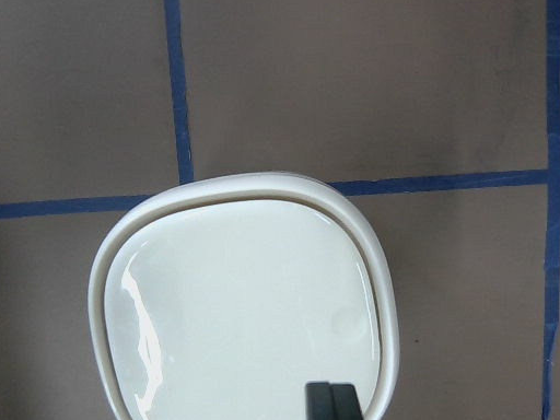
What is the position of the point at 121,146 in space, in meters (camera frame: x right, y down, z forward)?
(-0.104, -0.042, 0.338)

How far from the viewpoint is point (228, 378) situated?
0.213 metres

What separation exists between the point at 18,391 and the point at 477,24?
403 millimetres

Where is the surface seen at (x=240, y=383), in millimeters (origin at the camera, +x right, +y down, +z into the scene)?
(-17, 74, 213)

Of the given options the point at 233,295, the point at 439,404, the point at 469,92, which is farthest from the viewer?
the point at 439,404

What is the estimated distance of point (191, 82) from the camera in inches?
12.97

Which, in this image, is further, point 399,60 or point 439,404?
point 439,404

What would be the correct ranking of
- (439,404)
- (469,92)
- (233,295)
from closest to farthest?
(233,295) < (469,92) < (439,404)

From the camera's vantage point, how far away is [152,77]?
1.084 feet

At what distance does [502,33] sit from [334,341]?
0.748 ft

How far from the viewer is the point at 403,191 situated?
331 millimetres

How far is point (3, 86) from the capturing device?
13.26 inches

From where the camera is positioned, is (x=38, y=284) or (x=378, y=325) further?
(x=38, y=284)

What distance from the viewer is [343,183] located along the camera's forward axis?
332 mm

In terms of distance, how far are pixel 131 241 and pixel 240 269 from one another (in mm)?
45

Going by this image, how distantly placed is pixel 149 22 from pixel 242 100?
7.5cm

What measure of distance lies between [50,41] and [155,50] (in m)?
0.068

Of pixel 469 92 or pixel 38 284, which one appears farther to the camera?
pixel 38 284

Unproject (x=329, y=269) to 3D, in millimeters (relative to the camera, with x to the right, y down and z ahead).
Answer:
(20, 24, 205)

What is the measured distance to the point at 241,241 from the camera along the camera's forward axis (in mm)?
203

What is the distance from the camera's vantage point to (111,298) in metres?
0.210

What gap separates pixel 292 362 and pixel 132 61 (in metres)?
0.222

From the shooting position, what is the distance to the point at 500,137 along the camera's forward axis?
1.058ft
